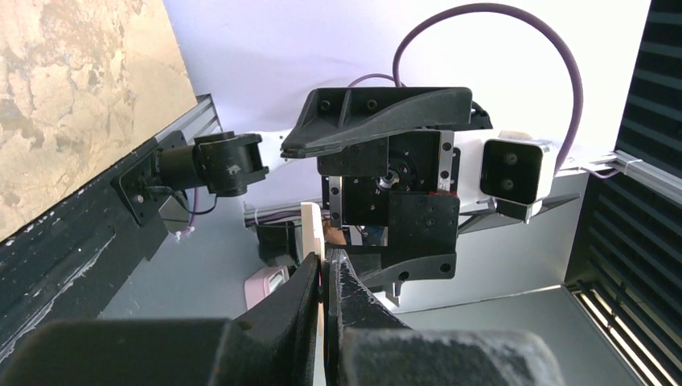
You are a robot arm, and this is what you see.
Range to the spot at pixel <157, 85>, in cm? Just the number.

54.4

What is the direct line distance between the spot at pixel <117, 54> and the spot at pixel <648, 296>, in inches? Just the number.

143.5

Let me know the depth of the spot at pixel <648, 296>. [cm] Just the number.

270.2

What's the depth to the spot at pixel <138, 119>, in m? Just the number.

0.482

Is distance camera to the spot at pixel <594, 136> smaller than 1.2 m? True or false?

True.

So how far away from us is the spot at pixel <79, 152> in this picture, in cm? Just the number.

36.5

